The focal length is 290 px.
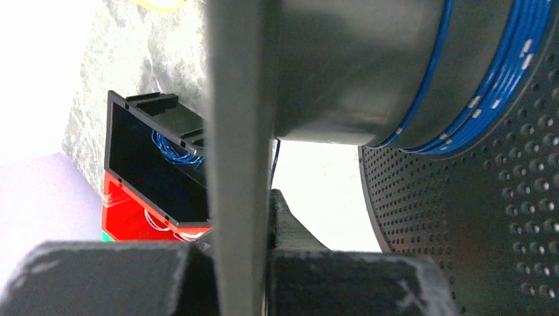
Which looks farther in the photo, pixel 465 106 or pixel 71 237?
pixel 71 237

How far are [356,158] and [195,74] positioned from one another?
22.7 centimetres

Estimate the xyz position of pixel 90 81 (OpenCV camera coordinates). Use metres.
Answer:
(-0.316, -0.131, 0.474)

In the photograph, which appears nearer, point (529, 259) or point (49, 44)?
point (529, 259)

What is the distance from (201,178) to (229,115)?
400 mm

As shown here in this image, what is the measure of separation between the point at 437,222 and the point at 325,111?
62 mm

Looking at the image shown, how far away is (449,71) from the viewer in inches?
2.90

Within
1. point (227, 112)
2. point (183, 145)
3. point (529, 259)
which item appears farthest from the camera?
point (183, 145)

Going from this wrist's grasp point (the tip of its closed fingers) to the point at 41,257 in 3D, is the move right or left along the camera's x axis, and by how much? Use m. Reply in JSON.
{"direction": "left", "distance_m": 0.022}

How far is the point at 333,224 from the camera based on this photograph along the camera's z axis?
0.340 metres

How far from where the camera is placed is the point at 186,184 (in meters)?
0.415

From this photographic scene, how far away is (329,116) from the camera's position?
8.1cm

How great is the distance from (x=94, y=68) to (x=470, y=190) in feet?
1.771

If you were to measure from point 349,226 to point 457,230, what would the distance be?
246mm

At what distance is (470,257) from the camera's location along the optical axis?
85 millimetres

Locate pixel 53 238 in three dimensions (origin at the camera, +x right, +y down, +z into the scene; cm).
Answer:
(-40.9, 14.4, 51.1)

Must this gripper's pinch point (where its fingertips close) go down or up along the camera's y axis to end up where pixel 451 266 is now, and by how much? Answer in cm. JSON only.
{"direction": "down", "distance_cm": 1.8}

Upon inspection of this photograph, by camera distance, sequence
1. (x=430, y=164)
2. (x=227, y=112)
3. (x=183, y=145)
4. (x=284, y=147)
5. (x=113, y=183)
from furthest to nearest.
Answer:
1. (x=113, y=183)
2. (x=284, y=147)
3. (x=183, y=145)
4. (x=430, y=164)
5. (x=227, y=112)

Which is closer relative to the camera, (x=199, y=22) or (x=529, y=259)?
(x=529, y=259)

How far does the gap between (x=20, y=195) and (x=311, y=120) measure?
2.182 feet

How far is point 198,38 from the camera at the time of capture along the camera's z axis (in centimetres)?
34.6

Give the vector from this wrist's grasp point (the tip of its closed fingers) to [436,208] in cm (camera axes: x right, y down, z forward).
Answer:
(6.4, 0.0, -4.6)

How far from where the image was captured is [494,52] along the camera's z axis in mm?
73

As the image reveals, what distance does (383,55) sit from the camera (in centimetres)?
7.0

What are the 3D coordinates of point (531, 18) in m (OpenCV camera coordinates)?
(0.063, -0.035, 0.070)

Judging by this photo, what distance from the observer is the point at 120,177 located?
1.249 feet

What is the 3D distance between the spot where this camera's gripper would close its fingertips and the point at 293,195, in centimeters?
20.8
